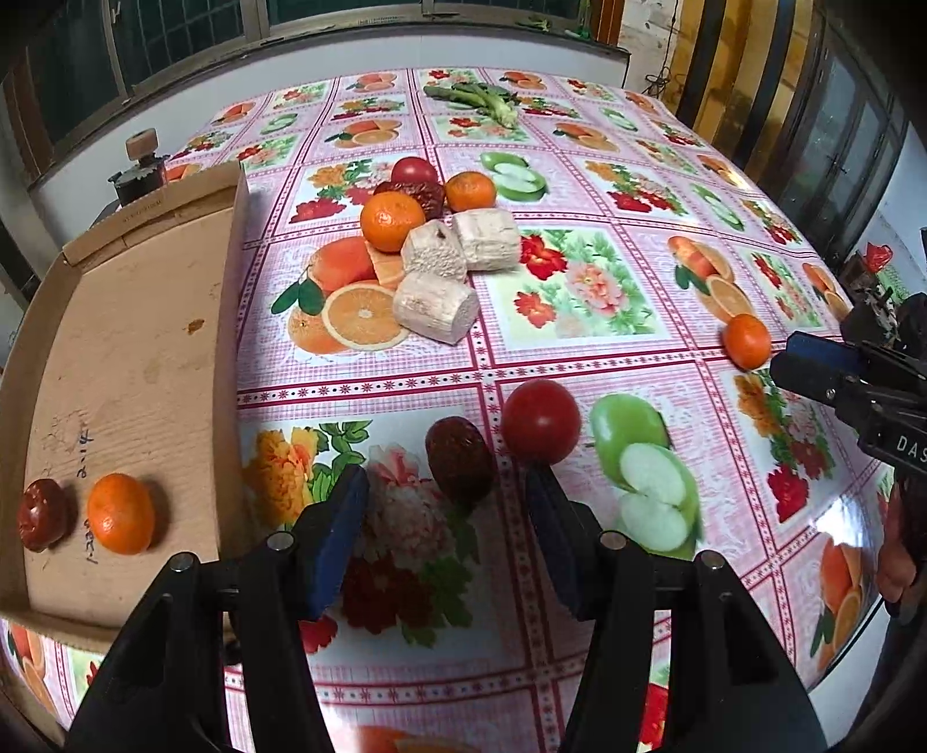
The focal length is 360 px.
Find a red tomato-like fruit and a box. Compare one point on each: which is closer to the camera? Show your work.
Red tomato-like fruit: at (542, 421), depth ≈ 11.8 cm
Box: at (143, 336), depth ≈ 15.5 cm
Compare the depths: 11.8 < 15.5
Answer: red tomato-like fruit
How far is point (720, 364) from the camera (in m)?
0.16
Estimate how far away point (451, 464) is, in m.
0.12
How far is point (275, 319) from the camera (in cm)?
16.8
